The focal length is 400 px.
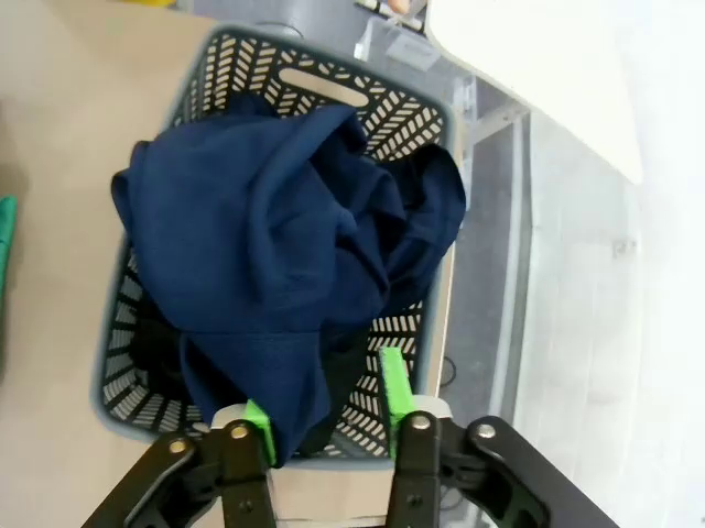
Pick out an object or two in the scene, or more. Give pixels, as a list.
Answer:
- navy garment (277, 231)

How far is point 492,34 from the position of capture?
0.57m

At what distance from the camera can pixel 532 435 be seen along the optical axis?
1.34 m

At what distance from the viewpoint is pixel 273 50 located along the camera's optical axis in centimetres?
28.4

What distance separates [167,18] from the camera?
360 mm

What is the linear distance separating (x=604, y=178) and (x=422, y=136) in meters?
1.35

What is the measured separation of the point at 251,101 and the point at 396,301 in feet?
0.70

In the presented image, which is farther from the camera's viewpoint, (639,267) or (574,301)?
(574,301)

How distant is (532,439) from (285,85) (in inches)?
58.24

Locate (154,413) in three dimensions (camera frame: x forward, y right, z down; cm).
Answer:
(25.3, -14.2, 9.9)

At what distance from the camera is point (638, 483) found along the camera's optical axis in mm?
868

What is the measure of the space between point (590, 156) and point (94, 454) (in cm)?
176.9

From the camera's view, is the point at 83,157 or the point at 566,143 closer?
the point at 83,157

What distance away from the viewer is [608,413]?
1071mm

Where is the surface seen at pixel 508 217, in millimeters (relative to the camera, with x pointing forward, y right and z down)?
(1696, 698, -262)

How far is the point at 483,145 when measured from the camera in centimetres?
170.9

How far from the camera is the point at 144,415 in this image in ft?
0.78

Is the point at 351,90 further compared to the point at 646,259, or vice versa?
the point at 646,259
